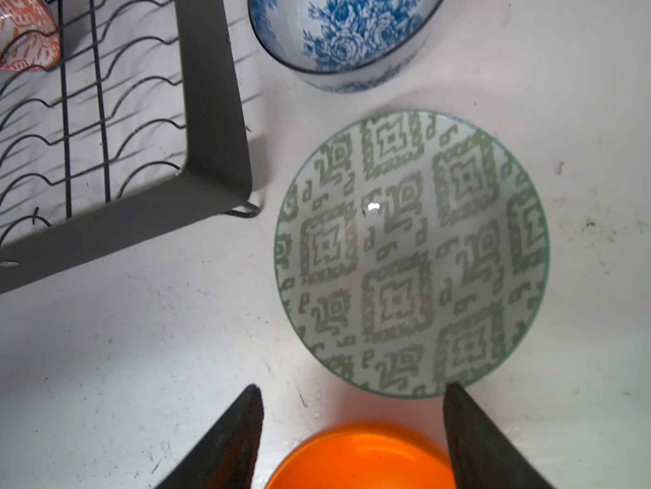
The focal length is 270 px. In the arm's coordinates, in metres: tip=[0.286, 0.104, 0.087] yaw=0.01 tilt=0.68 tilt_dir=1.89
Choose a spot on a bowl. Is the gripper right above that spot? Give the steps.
Bowl: at (413, 245)
Spot straight below the gripper: (366, 374)
Error right in the picture ≈ 0.022 m
Error up in the picture ≈ 0.060 m
Picture right, in the arm's axes = (cos(yaw), sin(yaw)) = (cos(0.01), sin(0.01)) = (1.000, 0.010)
Picture up, in the arm's axes = (-sin(yaw), cos(yaw)) = (-0.010, 1.000)
Move = error right × picture right + error up × picture up = 0.022 × (1.000, 0.010) + 0.060 × (-0.010, 1.000) = (0.021, 0.060) m
Target = tip + move = (0.286, 0.104) + (0.021, 0.060) = (0.307, 0.164) m
Distance to move = √(0.021² + 0.060²) = 0.064 m
Lined up (within 0.02 m)? 0.064 ≥ 0.02, so no
